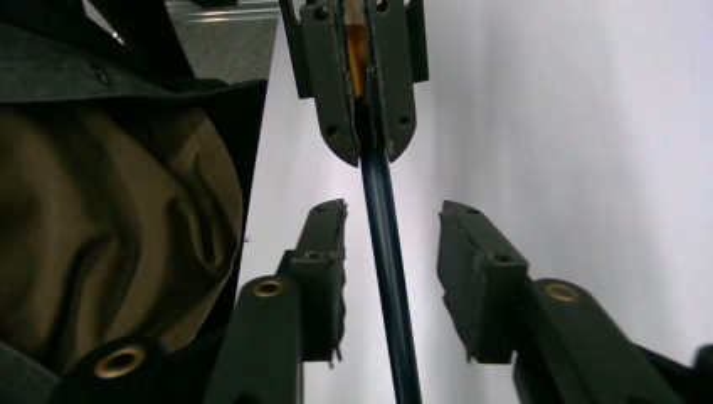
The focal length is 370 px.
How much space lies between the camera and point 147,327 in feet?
0.906

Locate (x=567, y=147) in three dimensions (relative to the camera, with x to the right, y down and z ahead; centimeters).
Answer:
(11.7, -3.0, 20.1)

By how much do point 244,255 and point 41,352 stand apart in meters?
0.167

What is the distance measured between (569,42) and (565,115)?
5.3 centimetres

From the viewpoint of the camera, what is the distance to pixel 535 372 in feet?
0.207

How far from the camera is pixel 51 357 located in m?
0.244

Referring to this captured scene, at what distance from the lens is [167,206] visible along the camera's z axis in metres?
0.294

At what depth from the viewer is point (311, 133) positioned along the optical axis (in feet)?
0.735

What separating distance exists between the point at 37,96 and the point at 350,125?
287mm

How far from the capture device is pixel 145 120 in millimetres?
336

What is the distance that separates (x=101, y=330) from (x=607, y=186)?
0.336m

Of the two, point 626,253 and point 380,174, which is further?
point 626,253

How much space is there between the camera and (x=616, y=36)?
8.77 inches

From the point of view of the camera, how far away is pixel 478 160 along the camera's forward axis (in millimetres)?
205

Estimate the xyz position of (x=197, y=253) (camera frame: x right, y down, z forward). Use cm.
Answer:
(-13.1, 4.2, 30.1)

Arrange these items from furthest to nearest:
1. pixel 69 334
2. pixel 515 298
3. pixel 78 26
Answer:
pixel 78 26 > pixel 69 334 > pixel 515 298

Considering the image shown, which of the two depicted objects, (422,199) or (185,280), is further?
(185,280)

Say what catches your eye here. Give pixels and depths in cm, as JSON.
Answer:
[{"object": "dark blue brush handle", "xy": [385, 244], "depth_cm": 9.8}]
